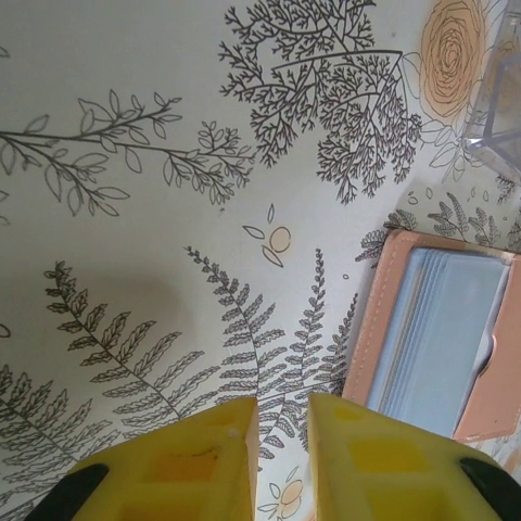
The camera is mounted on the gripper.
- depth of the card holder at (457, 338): 0.174 m
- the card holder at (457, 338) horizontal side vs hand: right
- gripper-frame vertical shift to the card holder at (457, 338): 0.033 m down
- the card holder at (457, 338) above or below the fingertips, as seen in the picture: above
